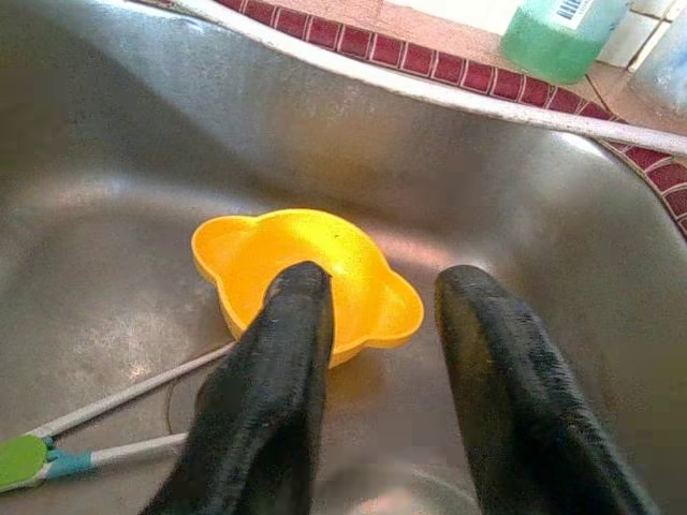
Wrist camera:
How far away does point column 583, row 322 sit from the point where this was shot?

26.4 cm

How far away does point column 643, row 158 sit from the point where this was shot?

24.5 cm

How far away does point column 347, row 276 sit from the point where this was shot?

27.6 cm

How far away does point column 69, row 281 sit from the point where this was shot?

28.0 cm

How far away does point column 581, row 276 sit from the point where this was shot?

27.0 cm

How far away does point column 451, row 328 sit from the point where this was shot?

8.9 cm

